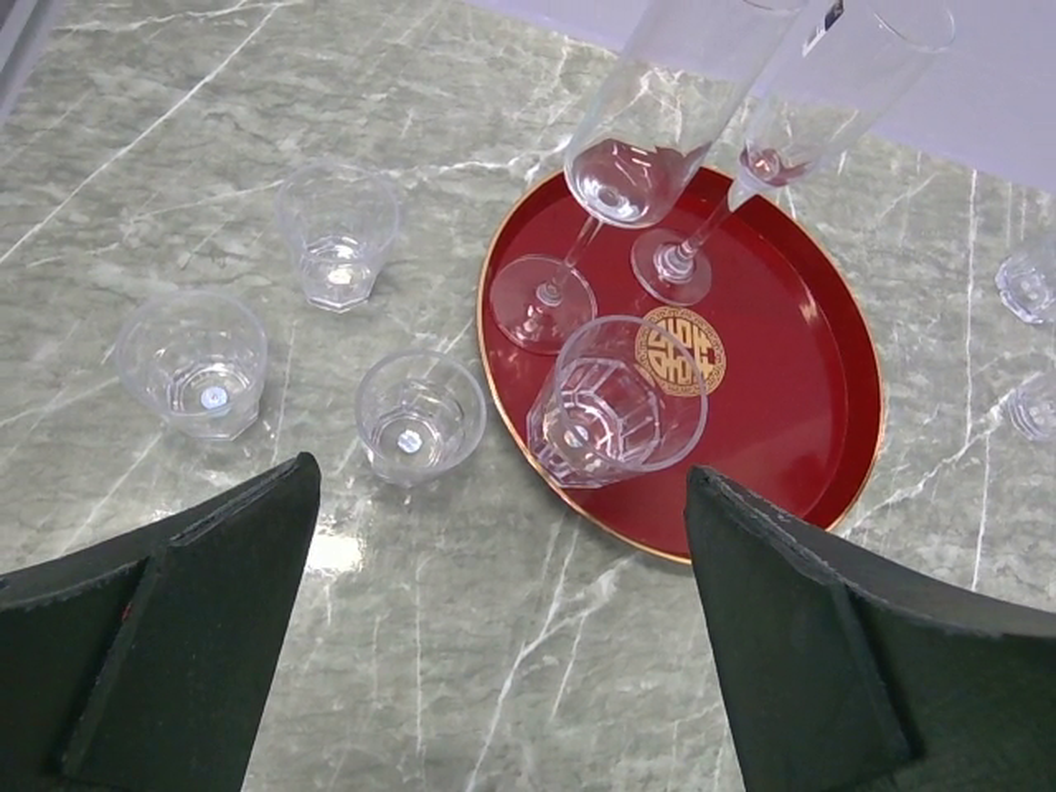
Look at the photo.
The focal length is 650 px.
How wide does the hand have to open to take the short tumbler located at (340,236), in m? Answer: Looks like 0.070 m.
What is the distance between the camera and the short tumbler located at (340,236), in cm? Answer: Roughly 41.2 cm from the viewpoint.
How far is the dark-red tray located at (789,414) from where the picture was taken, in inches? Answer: 18.2 in, roughly.
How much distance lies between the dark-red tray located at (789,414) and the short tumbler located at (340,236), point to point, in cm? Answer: It comes to 33.3 cm.
